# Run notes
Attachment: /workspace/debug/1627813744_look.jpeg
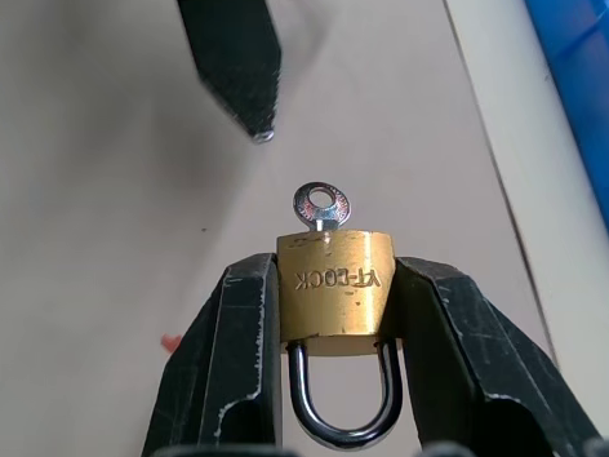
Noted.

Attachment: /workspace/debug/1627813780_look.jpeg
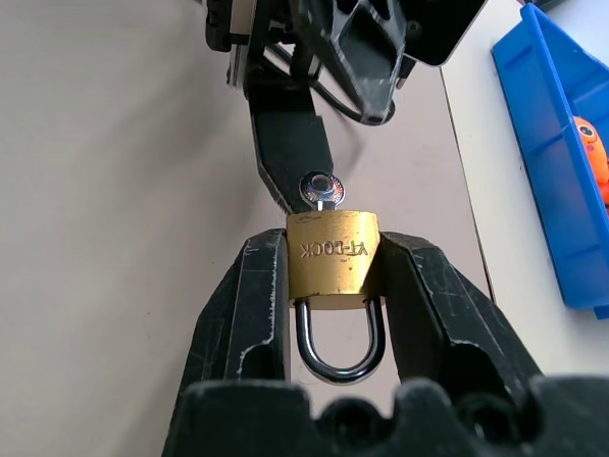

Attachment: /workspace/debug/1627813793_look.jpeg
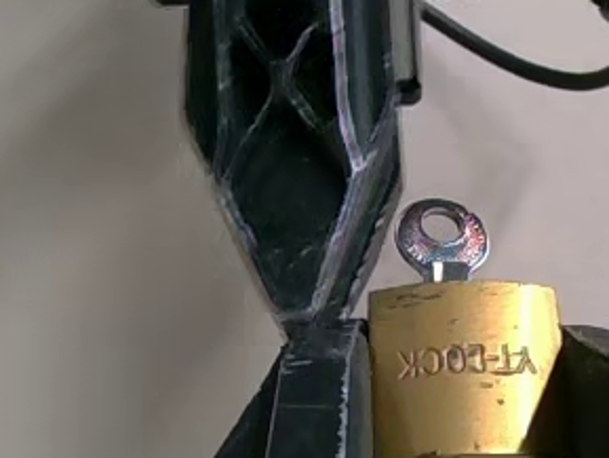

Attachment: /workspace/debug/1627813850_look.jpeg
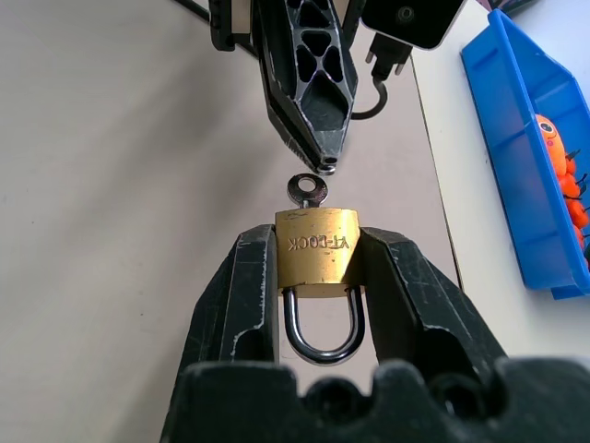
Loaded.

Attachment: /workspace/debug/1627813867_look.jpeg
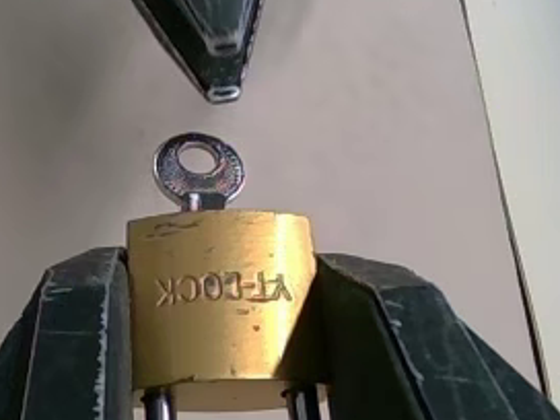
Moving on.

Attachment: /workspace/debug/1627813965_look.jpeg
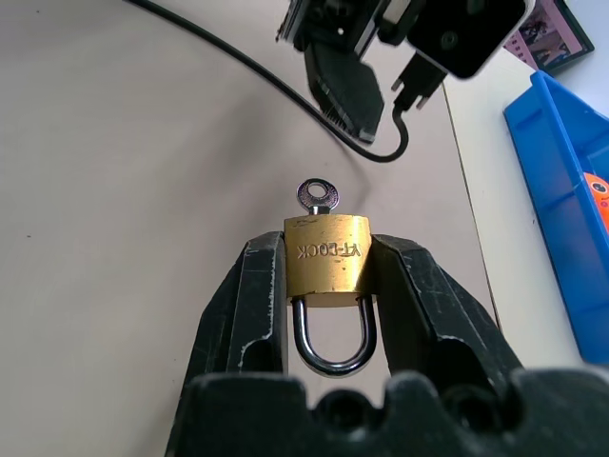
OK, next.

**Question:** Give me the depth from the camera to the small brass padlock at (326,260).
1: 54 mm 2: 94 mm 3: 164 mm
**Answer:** 2

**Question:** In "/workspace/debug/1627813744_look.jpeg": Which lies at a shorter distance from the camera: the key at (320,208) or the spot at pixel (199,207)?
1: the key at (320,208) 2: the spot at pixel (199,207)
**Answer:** 1

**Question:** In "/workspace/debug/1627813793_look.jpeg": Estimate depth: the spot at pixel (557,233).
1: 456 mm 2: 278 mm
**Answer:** 2

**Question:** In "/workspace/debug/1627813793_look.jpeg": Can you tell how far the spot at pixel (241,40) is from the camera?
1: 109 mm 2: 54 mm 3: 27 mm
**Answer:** 1

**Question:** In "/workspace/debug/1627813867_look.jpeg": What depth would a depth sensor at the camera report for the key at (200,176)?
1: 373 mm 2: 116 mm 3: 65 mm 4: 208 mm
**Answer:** 2

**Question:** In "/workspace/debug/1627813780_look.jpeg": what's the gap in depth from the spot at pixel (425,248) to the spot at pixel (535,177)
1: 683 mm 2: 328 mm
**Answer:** 2

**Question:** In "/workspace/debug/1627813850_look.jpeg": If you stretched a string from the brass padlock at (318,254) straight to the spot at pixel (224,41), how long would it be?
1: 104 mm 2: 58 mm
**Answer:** 1

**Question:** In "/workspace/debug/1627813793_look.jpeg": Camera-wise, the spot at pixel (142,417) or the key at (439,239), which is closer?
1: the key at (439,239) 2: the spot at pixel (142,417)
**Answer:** 1

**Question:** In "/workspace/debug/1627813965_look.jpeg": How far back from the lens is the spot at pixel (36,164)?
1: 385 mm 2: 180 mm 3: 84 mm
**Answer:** 2

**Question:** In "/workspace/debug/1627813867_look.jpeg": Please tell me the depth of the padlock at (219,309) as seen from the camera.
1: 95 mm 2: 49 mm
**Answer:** 1

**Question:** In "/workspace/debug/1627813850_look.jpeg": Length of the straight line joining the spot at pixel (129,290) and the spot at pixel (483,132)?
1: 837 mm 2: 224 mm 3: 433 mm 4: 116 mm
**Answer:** 3

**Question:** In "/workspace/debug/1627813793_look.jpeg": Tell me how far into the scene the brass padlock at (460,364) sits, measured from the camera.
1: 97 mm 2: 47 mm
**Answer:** 1

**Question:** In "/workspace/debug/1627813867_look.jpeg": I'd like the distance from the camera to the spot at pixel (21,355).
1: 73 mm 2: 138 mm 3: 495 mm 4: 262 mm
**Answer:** 1

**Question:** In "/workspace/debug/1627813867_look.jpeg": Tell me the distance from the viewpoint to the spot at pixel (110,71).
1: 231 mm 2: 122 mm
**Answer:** 1

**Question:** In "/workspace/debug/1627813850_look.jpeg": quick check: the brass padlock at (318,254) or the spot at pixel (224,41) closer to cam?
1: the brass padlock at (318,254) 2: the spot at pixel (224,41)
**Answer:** 1

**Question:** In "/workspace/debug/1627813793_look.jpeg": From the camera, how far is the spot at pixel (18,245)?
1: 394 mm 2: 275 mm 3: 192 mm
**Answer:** 3

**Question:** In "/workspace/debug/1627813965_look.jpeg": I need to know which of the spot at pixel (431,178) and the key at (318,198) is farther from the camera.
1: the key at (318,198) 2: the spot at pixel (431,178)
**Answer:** 2

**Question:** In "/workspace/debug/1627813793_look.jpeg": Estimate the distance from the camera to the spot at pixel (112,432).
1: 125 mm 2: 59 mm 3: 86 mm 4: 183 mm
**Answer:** 4

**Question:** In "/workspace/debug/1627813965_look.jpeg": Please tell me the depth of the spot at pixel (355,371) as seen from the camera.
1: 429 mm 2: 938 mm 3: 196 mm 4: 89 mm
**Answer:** 4

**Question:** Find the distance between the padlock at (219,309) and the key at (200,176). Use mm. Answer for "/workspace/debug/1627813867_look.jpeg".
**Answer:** 27 mm

